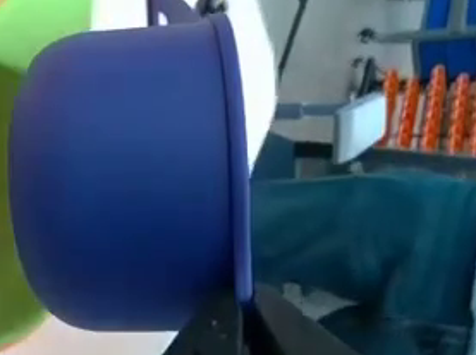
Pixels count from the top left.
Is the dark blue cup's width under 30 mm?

No

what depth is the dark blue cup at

107 mm

